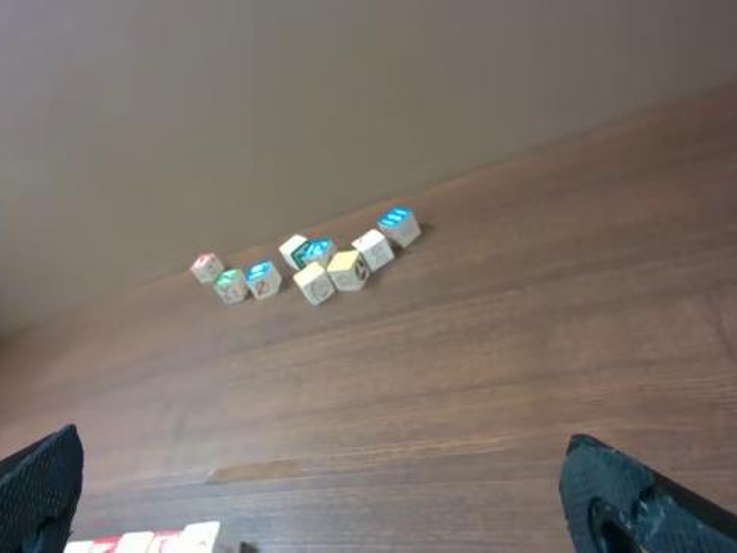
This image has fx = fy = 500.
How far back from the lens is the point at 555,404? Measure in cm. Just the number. 33.1
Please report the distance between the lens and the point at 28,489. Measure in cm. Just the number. 7.3
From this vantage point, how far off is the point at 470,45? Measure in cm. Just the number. 53.9
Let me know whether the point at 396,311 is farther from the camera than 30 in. No.
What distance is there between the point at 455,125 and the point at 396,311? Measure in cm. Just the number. 25.3
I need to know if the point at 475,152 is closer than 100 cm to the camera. Yes.
